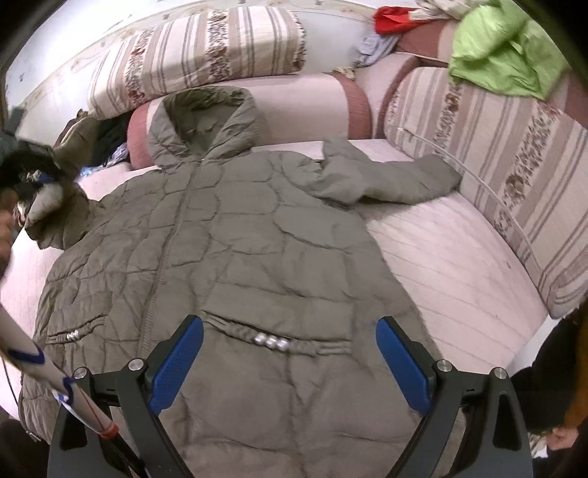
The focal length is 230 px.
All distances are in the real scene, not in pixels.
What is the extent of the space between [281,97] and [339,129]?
0.20 meters

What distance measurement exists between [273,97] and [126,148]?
502mm

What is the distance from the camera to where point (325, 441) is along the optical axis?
0.12 m

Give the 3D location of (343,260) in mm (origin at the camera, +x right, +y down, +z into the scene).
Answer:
(54, 7, 231)

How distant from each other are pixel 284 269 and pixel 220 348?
100 mm

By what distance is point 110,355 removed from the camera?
0.491 feet

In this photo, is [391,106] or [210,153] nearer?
[210,153]

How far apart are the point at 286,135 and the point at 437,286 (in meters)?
0.56

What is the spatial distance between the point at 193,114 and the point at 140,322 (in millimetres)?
524

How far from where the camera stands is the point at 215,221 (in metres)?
0.29

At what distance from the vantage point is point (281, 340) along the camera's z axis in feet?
0.58

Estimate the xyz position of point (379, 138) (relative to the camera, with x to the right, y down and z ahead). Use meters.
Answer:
(0.305, -0.396, 0.666)

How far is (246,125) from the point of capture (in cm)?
44.8

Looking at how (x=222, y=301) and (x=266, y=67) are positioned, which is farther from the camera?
(x=266, y=67)

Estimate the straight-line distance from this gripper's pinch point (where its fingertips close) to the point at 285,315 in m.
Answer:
0.07

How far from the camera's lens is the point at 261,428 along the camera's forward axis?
0.13m

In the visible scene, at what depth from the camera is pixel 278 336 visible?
0.594 ft

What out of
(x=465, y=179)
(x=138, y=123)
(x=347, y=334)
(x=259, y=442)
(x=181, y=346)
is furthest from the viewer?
(x=138, y=123)

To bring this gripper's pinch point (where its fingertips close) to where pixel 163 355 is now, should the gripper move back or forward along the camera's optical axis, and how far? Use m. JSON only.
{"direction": "back", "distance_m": 0.059}

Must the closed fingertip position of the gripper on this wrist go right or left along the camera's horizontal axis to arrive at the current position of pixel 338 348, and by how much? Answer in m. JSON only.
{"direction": "right", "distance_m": 0.038}

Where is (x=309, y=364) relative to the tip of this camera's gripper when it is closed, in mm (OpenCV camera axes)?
(14, 54, 38)

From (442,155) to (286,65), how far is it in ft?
1.72

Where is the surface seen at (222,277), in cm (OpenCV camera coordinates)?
(-6.9, 2.4, 22.1)

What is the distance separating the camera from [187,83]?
1.594 ft

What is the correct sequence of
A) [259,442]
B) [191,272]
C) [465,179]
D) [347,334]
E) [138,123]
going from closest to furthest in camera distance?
[259,442], [347,334], [191,272], [465,179], [138,123]

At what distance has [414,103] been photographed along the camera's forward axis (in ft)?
1.58

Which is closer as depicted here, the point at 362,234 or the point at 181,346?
the point at 181,346
